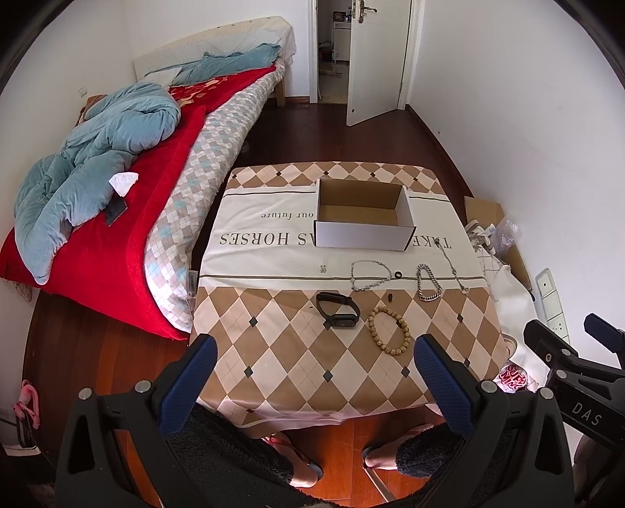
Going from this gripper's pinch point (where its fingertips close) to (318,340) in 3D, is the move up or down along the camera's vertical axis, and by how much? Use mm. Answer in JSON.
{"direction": "down", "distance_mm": 82}

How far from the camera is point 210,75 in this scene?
1.266 metres

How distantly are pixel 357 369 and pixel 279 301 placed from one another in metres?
0.170

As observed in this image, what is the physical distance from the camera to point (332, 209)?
1.674 feet

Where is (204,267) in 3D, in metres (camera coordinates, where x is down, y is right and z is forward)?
(0.004, -0.216, 0.435)

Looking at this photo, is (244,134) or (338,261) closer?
(338,261)

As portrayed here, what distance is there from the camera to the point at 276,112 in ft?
6.019

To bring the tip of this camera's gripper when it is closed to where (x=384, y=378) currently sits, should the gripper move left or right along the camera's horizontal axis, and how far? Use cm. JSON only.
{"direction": "right", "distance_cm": 10.7}

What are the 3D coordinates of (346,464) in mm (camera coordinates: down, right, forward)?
(630, 102, 561)

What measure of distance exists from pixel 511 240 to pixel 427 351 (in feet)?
3.403

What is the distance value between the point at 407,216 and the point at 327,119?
1.708m

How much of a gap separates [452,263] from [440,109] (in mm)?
1569

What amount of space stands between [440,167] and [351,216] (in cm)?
130.4

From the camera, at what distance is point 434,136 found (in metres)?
1.482

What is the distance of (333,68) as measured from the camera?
299.2 cm

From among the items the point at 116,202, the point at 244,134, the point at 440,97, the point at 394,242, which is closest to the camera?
the point at 394,242

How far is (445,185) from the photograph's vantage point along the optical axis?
127.3cm

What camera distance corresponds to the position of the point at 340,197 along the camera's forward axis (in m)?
0.500

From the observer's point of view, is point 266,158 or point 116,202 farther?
point 266,158

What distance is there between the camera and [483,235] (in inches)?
29.72

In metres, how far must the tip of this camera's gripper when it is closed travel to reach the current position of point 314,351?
0.243

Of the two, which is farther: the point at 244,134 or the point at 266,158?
the point at 266,158

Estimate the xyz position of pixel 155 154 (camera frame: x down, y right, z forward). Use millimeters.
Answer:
(-368, -531, 608)

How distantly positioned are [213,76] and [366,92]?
1.183m

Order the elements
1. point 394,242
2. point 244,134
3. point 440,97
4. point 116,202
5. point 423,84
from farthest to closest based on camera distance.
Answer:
point 423,84 → point 440,97 → point 244,134 → point 116,202 → point 394,242

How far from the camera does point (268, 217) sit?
1.643 ft

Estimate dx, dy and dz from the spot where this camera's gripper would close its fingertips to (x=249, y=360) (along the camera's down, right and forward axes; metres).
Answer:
(0.113, -0.101, 0.214)
